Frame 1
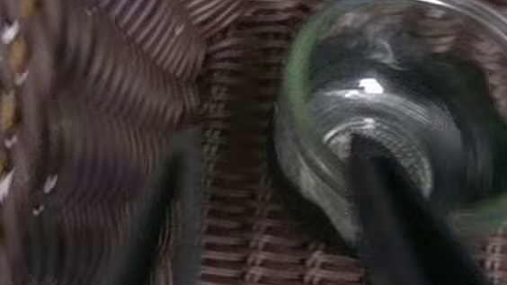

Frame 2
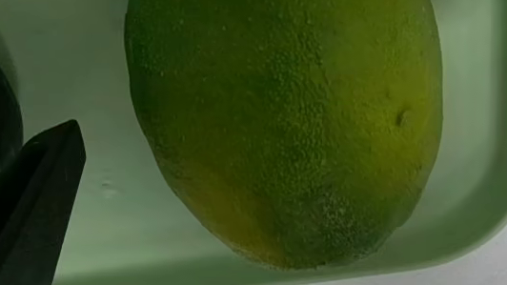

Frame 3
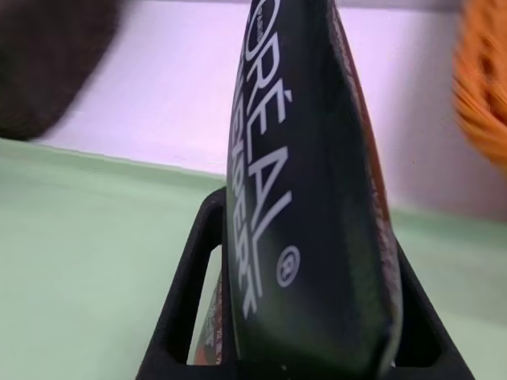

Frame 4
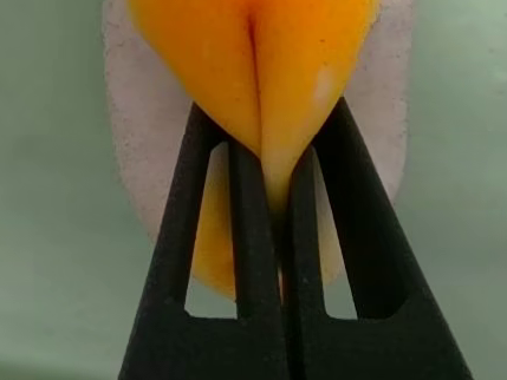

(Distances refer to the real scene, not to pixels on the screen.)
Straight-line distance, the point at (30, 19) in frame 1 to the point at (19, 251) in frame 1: five centimetres.
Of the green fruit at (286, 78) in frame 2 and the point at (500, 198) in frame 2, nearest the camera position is the green fruit at (286, 78) in frame 2.
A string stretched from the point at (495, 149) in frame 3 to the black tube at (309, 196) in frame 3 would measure twelve centimetres.
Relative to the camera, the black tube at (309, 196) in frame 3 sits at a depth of six centimetres.
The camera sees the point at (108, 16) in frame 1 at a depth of fourteen centimetres.
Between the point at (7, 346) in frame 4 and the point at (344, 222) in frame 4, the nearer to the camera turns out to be the point at (344, 222) in frame 4.
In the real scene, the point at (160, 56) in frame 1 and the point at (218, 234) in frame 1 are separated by seven centimetres, point to point.
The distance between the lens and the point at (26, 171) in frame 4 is sixteen centimetres.
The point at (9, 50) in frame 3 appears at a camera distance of twenty-six centimetres.
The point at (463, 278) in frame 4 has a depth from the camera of sixteen centimetres.
